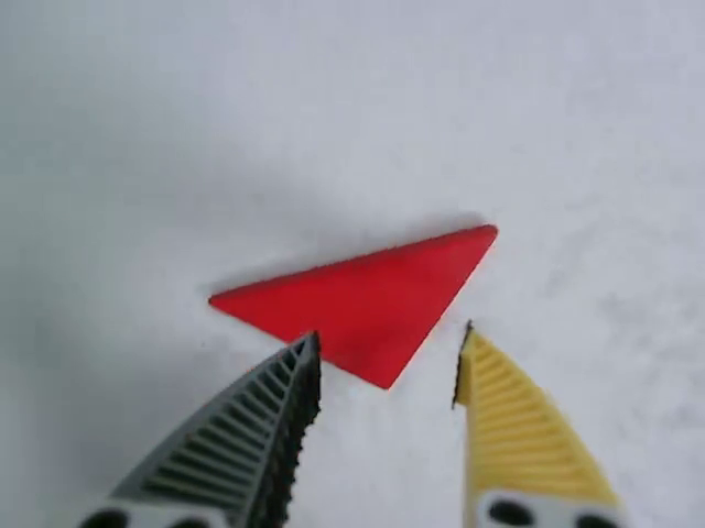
Find the depth of pixel (242,88). Use inches. Just the number. -> 6
How far back from the lens is pixel (503,327) (inches)? Just the number. -> 7
Depth of pixel (683,145) from the viewer (inches)? Just the number. -> 6
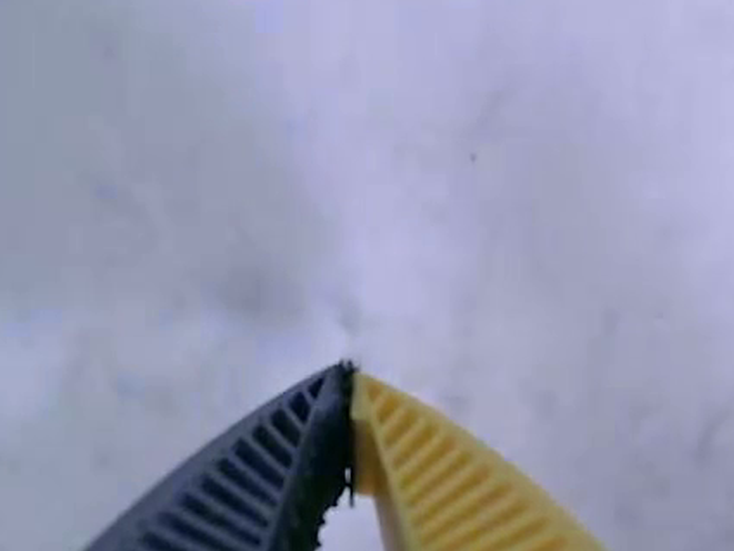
Find the depth of pixel (337,199). Use inches. Just the number. -> 5
How far back from the lens is pixel (399,299) (inches)? Just the number. -> 5
Depth of pixel (253,406) from the viewer (inches)? Just the number. -> 6
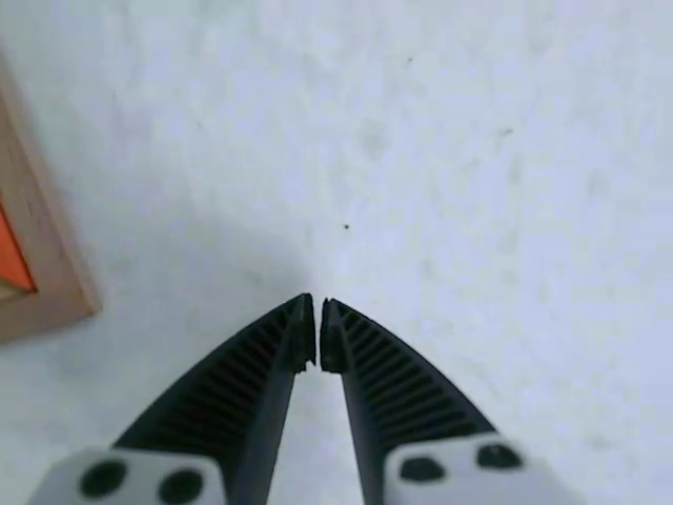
Find the depth of pixel (555,63). Use inches. Just the number. -> 5
How far back from the lens is pixel (63,479) (inches)? Just the number. -> 3
Depth of pixel (343,418) from the viewer (inches)? Just the number. -> 5
